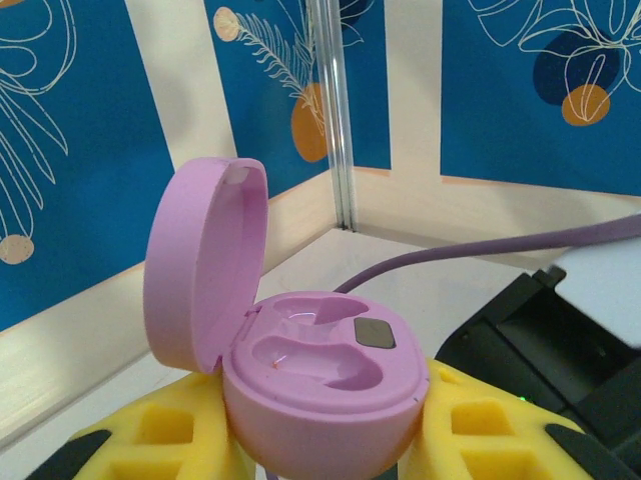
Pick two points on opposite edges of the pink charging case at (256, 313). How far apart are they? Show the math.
True size: about 5.8 cm
Edge pixels: (159, 207), (393, 462)
Size in the image = sqrt((393 - 159)^2 + (462 - 207)^2) = 346 px
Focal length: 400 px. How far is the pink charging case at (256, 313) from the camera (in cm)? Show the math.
Distance from the camera = focal length * true size / size in the image = 400 * 5.8 / 346 = 6.7 cm
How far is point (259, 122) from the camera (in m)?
0.721
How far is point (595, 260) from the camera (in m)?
0.141
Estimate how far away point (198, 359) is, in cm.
6.3
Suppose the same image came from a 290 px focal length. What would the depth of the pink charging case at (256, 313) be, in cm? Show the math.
Distance from the camera = focal length * true size / size in the image = 290 * 5.8 / 346 = 4.9 cm
